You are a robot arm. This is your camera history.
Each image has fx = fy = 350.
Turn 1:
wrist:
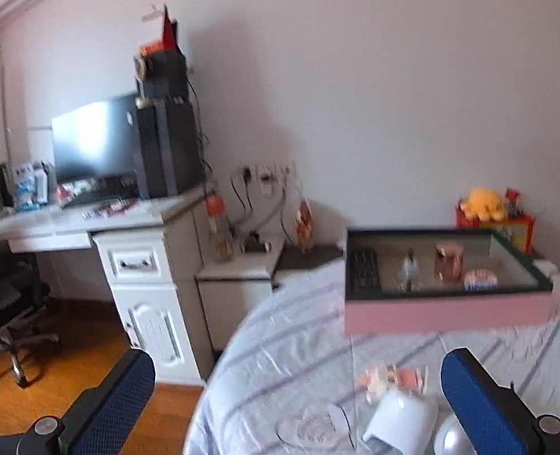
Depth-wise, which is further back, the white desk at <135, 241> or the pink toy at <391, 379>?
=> the white desk
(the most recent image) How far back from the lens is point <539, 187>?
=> approximately 1347 mm
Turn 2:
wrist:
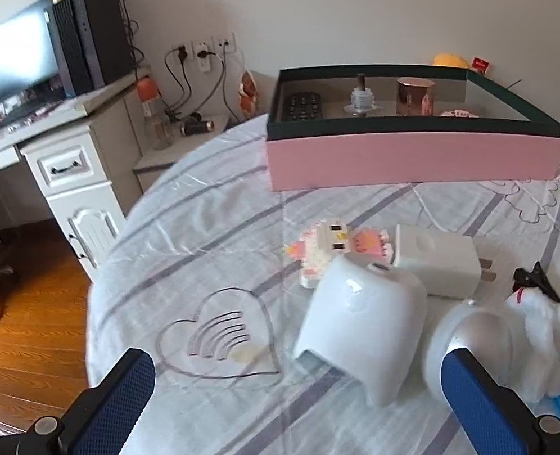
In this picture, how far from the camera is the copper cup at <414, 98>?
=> approximately 355 mm
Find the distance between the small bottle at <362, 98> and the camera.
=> approximately 315 mm
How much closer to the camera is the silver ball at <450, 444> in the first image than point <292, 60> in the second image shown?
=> 1077 mm
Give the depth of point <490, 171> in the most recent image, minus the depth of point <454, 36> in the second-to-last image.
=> -966 mm
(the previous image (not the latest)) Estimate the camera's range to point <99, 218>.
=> approximately 1135 mm
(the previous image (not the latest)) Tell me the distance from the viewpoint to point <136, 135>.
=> approximately 1201 mm
